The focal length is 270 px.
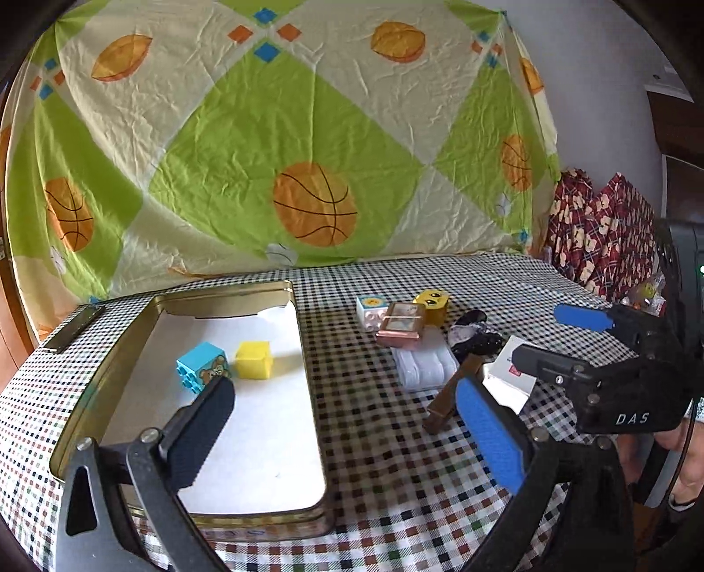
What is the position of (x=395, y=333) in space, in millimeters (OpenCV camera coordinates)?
(47, 30, 244)

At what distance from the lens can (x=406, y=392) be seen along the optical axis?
23.0cm

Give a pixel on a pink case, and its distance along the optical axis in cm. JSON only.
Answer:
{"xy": [403, 325], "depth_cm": 25.3}

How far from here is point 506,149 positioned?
1.707ft

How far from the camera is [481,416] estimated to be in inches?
3.25

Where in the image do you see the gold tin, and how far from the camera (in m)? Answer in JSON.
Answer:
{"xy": [286, 389], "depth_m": 0.227}

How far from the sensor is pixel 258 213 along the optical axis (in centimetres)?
43.3

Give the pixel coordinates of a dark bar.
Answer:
(73, 329)

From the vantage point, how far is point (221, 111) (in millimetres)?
332

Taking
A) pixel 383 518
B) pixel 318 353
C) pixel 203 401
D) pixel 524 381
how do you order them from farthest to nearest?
pixel 318 353 > pixel 524 381 > pixel 383 518 > pixel 203 401

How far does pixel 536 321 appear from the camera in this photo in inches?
13.00

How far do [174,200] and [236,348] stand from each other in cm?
30.7

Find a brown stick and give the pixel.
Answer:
[453, 391]

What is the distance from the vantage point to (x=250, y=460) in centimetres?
15.6

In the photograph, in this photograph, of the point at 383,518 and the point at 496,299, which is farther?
the point at 496,299

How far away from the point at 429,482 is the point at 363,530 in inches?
2.18

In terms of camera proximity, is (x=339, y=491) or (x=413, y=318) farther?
(x=413, y=318)

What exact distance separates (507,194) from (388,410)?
2.113 ft

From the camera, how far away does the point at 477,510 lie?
118mm

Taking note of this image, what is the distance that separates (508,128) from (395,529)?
80.7 cm

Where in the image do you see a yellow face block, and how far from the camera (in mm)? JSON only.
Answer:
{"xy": [434, 303], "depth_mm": 324}

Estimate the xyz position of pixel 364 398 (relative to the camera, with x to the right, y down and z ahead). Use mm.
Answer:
(17, 85, 223)

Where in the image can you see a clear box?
[424,367]
